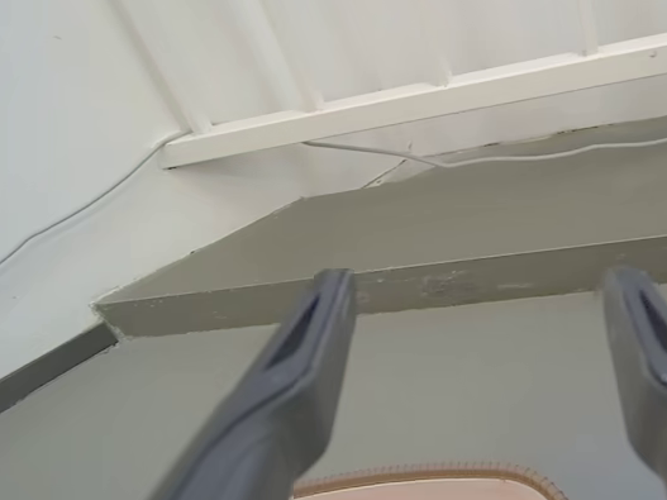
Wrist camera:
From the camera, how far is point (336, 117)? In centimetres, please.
88.2 cm

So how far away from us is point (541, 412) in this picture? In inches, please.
25.0 in

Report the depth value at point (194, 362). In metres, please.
0.965 m

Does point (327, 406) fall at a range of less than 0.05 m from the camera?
no

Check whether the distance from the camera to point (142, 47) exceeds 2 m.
no

